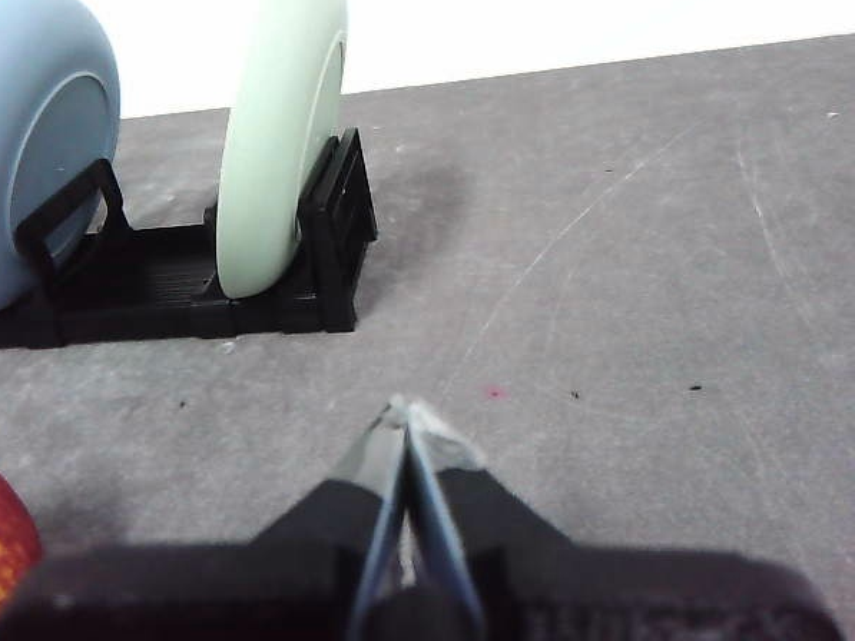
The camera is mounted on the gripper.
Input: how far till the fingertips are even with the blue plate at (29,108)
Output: 0.22 m
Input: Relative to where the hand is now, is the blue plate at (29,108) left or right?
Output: Left
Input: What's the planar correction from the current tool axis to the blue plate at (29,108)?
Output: 0.19 m left and 0.04 m up
